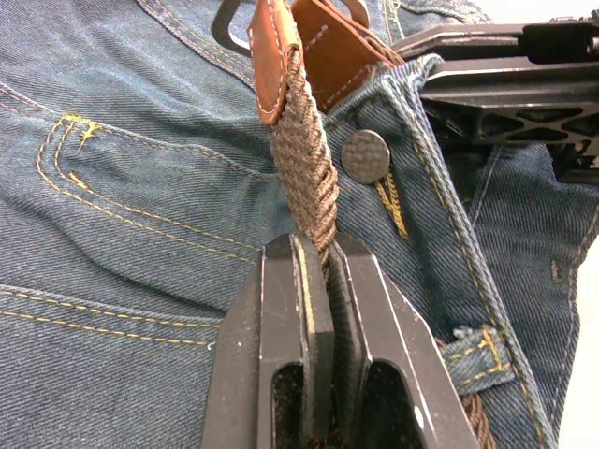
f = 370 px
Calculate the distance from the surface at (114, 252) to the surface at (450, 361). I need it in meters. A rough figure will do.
0.09
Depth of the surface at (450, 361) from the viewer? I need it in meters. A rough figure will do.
0.09
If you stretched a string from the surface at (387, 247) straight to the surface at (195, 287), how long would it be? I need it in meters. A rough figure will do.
0.06
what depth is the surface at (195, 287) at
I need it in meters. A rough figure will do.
0.11
